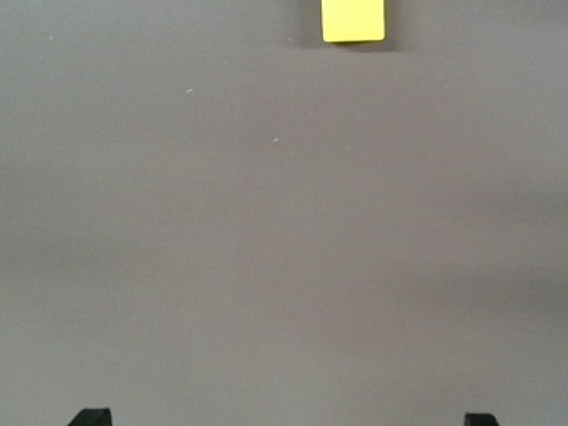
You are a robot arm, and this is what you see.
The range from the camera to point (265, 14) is 52 cm.
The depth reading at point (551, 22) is 49 cm.
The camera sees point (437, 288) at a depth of 57 cm.
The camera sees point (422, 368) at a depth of 60 cm.
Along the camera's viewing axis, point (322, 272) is 58 cm out.
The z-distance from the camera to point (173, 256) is 59 cm.
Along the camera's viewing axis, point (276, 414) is 63 cm out.
